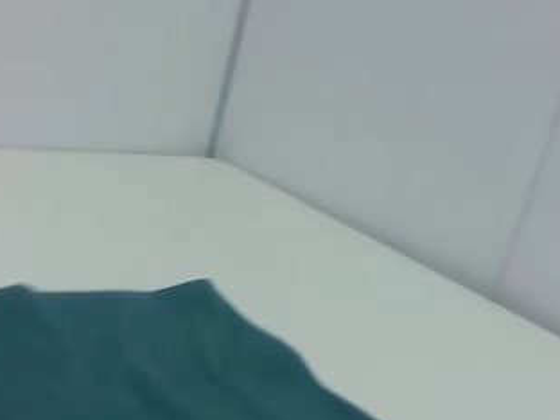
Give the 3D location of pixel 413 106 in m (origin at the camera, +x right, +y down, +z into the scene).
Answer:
(0.126, -0.098, 1.068)

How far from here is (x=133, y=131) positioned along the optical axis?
3.837 ft

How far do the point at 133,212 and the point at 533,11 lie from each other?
0.385 meters

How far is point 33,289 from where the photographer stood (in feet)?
2.360

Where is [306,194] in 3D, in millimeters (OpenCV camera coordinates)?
(27, -16, 1165)

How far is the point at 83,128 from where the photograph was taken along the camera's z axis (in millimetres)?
1118

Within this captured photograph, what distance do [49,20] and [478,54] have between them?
400mm

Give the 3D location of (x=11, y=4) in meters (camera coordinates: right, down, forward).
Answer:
(-0.247, -0.189, 1.012)

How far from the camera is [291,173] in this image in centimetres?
118.1

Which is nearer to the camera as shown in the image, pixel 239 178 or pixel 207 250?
pixel 207 250

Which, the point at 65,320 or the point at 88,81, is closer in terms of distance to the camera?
the point at 65,320

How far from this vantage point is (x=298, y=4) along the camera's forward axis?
3.825 ft

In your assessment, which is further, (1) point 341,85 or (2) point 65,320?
(1) point 341,85

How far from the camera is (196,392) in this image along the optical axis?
0.647 meters

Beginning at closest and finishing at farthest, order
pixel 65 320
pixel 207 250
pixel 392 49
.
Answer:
pixel 65 320 < pixel 207 250 < pixel 392 49

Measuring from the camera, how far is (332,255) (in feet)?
3.297

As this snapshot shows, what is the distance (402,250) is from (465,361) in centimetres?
25.7

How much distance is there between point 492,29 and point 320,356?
39.0cm

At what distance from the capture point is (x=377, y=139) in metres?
1.100

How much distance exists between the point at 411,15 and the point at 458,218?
19.7 centimetres

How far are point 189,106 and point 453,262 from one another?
35.4cm

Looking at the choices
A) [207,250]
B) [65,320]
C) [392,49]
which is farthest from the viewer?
[392,49]

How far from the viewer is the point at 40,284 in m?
0.747
